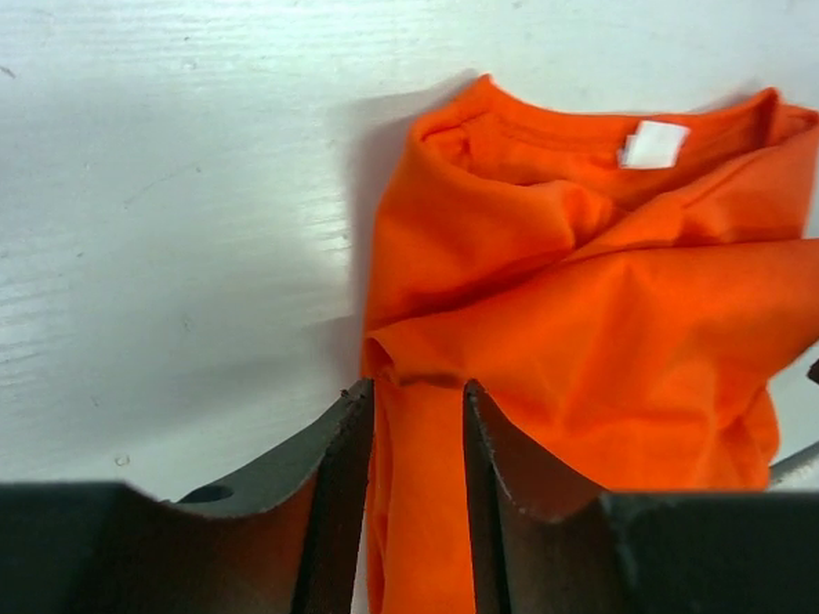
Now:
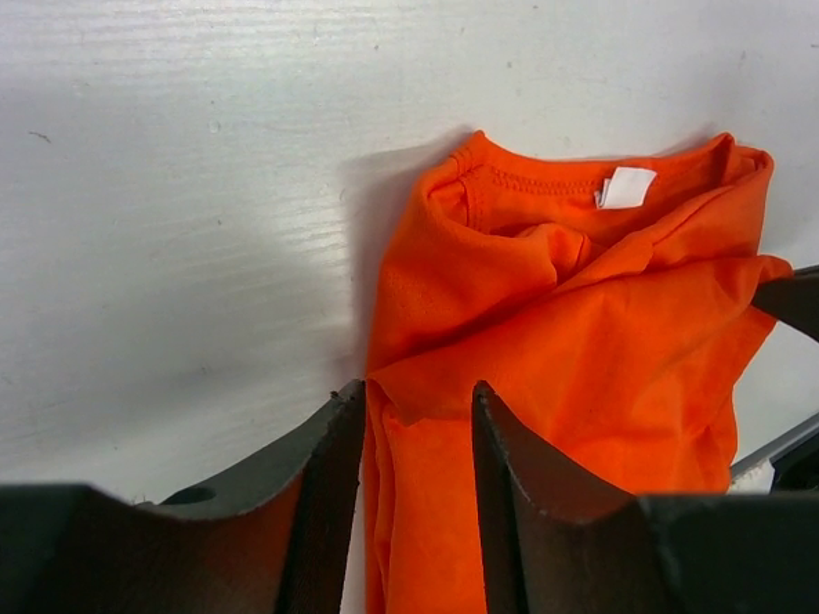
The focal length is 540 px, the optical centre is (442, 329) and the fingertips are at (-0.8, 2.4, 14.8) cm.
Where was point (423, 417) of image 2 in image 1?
[424, 382]
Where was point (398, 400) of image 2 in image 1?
[398, 361]
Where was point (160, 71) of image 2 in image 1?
[129, 2]
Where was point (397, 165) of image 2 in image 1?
[392, 112]
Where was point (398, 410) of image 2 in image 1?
[398, 372]
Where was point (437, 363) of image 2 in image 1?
[438, 326]
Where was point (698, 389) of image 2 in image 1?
[734, 373]
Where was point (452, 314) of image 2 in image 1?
[455, 274]
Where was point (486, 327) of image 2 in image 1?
[495, 292]
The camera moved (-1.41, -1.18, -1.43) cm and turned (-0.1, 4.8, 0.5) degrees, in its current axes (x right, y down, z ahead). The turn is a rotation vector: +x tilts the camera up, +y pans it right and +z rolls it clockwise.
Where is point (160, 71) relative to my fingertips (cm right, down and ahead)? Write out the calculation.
Same point in image 1: (129, 2)
Lens distortion: small
With the camera's turn undone = (129, 2) rotated by (0.1, -4.8, -0.5) degrees = (62, -14)
Shift in x = 62 - 160 = -98 px
Pixels from centre = 62 - 442 = -380 px
Depth = (focal length × move right - pixels from centre × move ahead) / shift = (540 × (-1.41) - (-380) × (-1.43)) / (-98) = (-761.4 - 543.4) / (-98) = -1304.8 / (-98) = 13.3 cm
Right of the camera = (x - centre x) × depth / focal length = (160 - 442) × 13.3 / 540 = -6.9 cm
Down from the camera = (y - centre y) × depth / focal length = (71 - 329) × 13.3 / 540 = -6.4 cm
Offset = (right, down, depth) - fingertips = (-6.9, -6.4, 13.3) - (-0.8, 2.4, 14.8) = (-6.1, -8.8, -1.5) cm
If I closed now, would that point be between the fingertips? no
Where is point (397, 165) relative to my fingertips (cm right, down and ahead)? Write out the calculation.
Same point in image 1: (392, 112)
Lens distortion: small
With the camera's turn undone = (392, 112) rotated by (0.1, -4.8, -0.5) degrees = (344, 109)
Shift in y = 109 - 165 = -56 px
Pixels from centre = 109 - 329 = -220 px
Depth = (focal length × move down - pixels from centre × move ahead) / shift = (540 × (-1.18) - (-220) × (-1.43)) / (-56) = (-637.2 - 314.6) / (-56) = -951.8 / (-56) = 17.0 cm
Right of the camera = (x - centre x) × depth / focal length = (397 - 442) × 17.0 / 540 = -1.4 cm
Down from the camera = (y - centre y) × depth / focal length = (165 - 329) × 17.0 / 540 = -5.2 cm
Offset = (right, down, depth) - fingertips = (-1.4, -5.2, 17.0) - (-0.8, 2.4, 14.8) = (-0.6, -7.6, 2.2) cm
If I closed now, would that point be between the fingertips? no
